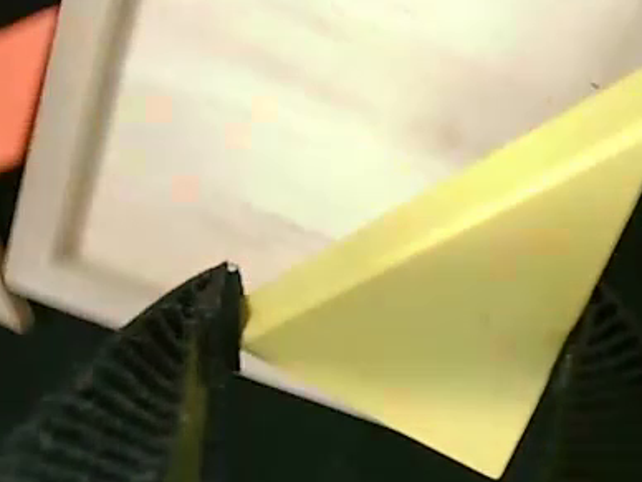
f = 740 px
The range from the camera to the point at (96, 400) is 98 millimetres.
Of the pair the point at (303, 438) and the point at (154, 421), the one farther out is the point at (303, 438).
In this image, the depth of the point at (636, 361) is roughly 103 millimetres.
